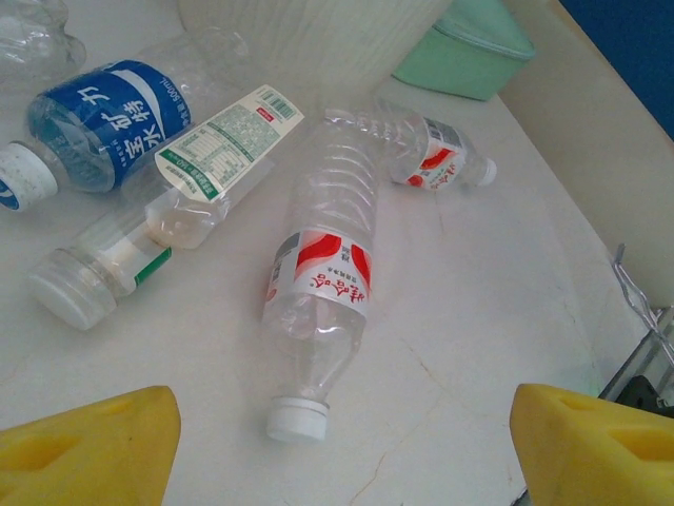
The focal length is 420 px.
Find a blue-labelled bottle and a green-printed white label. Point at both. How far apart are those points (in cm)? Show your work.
Blue-labelled bottle: at (95, 123), depth ≈ 22.3 cm
Green-printed white label: at (204, 162), depth ≈ 24.1 cm
Offset across the image ≈ 5.7 cm
Depth offset = 24.1 - 22.3 = 1.8 cm
Distance = √(offset across the image² + depth offset²) = √(5.7² + 1.8²) = 6.0 cm
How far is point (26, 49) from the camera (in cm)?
24.3
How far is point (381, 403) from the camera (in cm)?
29.8
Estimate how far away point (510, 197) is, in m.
0.53
